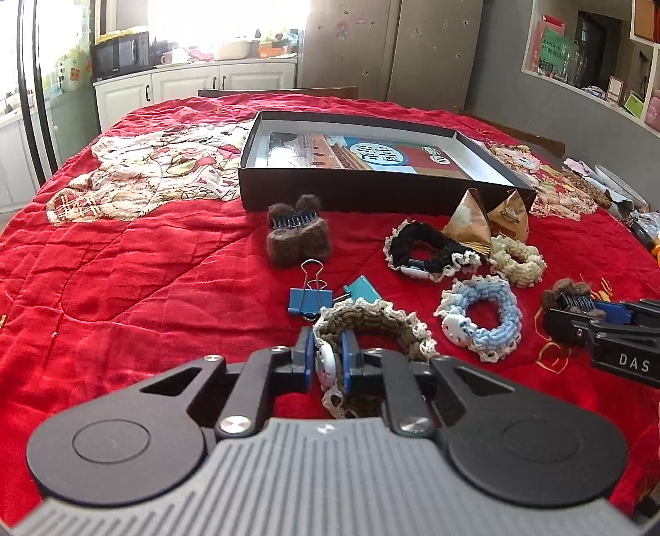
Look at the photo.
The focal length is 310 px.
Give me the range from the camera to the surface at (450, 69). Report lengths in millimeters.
It's 1303 millimeters away.
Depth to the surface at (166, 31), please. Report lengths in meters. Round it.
1.49 meters from the camera.
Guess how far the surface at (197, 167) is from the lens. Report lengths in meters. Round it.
About 0.33 meters.
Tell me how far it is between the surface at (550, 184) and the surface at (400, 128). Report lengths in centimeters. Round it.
That's roughly 30 centimeters.
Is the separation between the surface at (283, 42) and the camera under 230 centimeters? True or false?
True
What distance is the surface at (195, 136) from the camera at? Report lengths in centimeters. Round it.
Around 42 centimeters.
